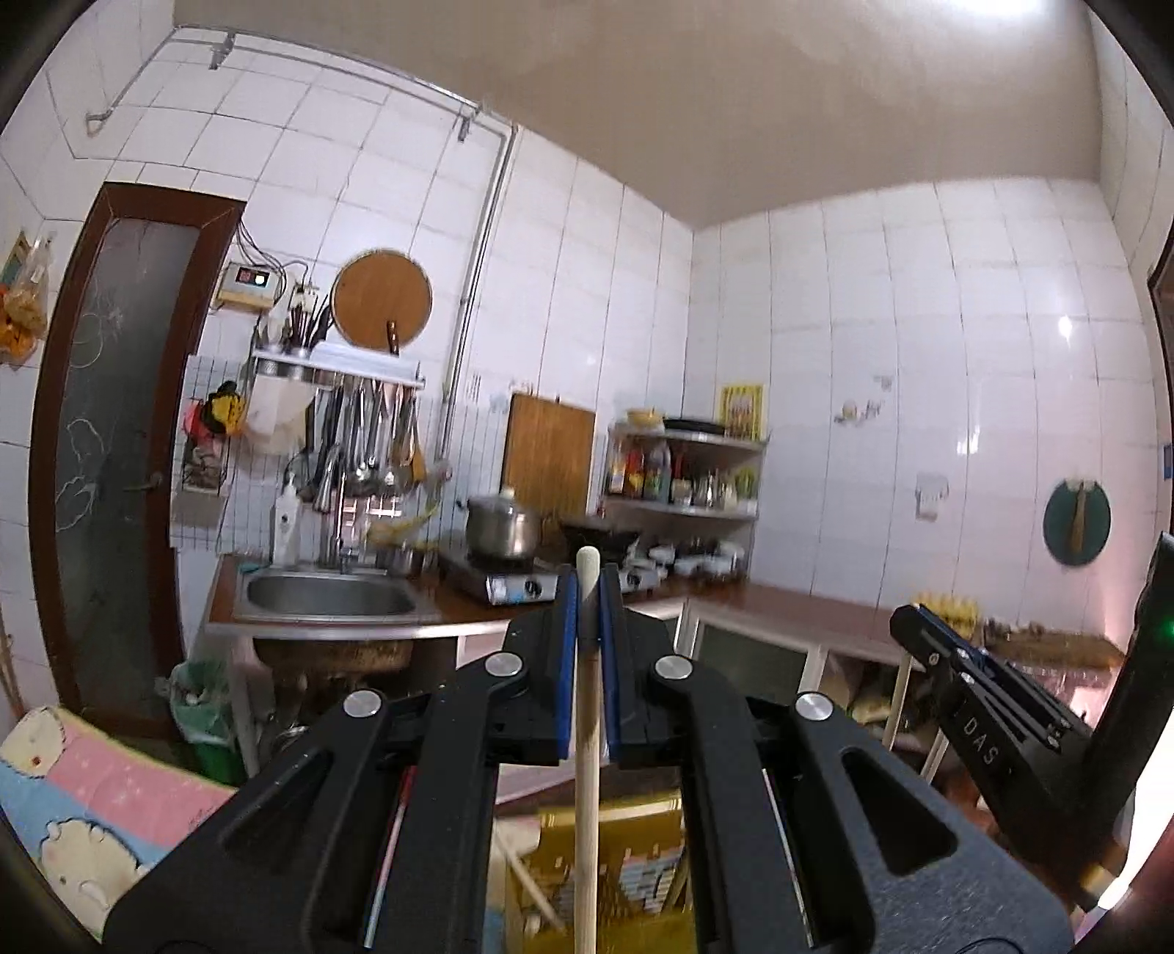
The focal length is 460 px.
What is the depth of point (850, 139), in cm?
132.7
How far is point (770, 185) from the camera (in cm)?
185.5
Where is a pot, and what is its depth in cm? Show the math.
Position in the image: (503, 528)
Edge pixels: (466, 534), (541, 518)
Apparent size = sqrt((541 - 466)**2 + (534 - 518)**2) = 77 px
Actual size ~ 23.6 cm
Depth = focal length * actual size / apparent size = 460 * 23.6 / 77 = 141.0 cm
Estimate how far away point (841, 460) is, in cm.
174.9
